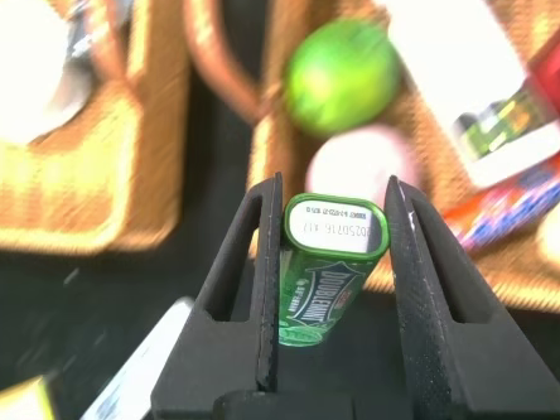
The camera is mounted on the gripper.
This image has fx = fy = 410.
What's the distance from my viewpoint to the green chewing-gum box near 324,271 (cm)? 11.4 centimeters
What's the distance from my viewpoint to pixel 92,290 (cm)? 34.0 centimeters
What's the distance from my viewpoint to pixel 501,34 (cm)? 22.3 centimeters
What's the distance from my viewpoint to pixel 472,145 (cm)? 22.6 centimeters
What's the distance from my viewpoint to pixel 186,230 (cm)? 32.4 centimeters
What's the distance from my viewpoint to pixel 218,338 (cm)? 7.5 centimeters
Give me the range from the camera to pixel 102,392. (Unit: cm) 31.6 centimeters
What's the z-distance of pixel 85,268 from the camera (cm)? 34.4 centimeters
